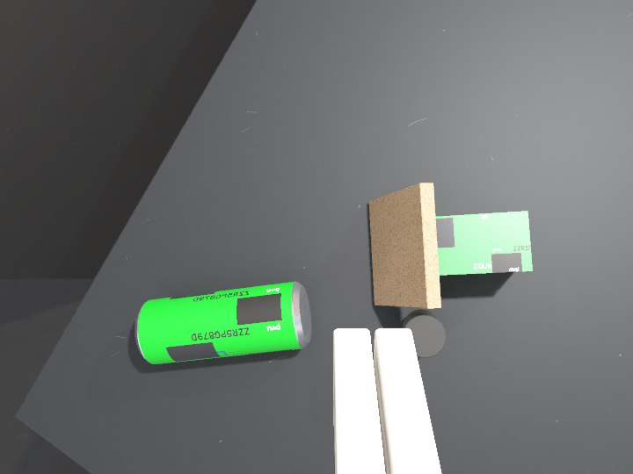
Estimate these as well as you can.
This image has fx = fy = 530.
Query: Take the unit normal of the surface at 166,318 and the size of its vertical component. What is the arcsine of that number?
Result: about 66°
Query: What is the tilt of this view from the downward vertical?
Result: about 10°
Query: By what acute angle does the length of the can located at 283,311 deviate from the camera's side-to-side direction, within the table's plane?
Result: about 7°
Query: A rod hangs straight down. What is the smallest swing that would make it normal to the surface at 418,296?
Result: about 61°
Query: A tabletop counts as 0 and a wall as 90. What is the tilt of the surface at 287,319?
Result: about 2°
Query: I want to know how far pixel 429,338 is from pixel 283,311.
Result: about 108 mm
